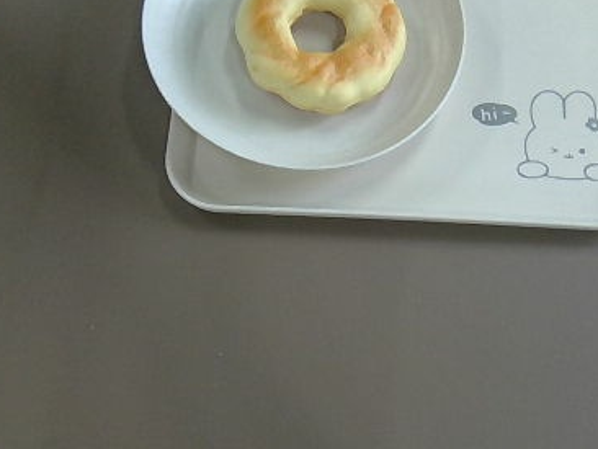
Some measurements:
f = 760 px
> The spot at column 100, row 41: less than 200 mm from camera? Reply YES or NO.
NO
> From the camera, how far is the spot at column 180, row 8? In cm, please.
approximately 50.0 cm
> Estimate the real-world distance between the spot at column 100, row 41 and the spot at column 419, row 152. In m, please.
approximately 0.223 m
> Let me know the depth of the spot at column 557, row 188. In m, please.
approximately 0.466 m
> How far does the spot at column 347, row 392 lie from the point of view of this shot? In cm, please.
approximately 43.0 cm
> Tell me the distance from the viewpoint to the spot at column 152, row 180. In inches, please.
approximately 19.1 in
